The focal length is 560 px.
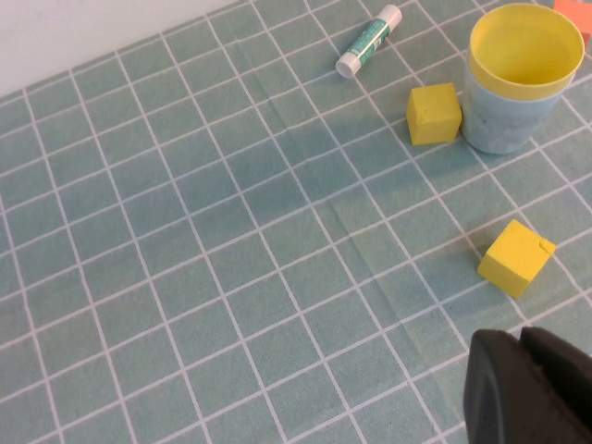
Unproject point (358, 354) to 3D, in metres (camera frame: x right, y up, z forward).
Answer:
(0.044, -0.092, 0.415)

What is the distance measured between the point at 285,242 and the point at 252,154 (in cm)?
9.5

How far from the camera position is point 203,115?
0.530 m

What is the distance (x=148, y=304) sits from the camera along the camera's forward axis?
1.468 ft

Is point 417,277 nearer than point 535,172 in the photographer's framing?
Yes

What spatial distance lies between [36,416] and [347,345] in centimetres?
23.3

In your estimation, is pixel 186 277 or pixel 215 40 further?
pixel 215 40

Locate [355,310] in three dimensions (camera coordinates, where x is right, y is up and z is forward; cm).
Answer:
(4.4, -6.2, 43.0)

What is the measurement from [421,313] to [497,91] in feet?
0.554

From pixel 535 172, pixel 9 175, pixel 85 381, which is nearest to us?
pixel 85 381

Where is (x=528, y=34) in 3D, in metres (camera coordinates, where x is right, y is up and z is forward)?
(0.176, 0.148, 0.433)

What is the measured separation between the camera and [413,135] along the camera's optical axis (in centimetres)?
48.3

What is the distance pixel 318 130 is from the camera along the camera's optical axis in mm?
510

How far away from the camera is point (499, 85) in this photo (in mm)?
391

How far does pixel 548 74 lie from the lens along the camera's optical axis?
1.462 ft

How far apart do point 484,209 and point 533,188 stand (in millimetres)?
45

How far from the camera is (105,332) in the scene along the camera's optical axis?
1.444 feet

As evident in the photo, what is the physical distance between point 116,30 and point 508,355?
556mm

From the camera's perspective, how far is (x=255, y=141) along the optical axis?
20.08 inches

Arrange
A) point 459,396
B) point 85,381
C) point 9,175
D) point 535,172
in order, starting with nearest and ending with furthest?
point 459,396
point 85,381
point 535,172
point 9,175

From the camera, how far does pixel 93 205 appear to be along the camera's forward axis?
49.5 cm

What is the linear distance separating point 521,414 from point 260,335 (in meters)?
0.354

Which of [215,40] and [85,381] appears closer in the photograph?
[85,381]
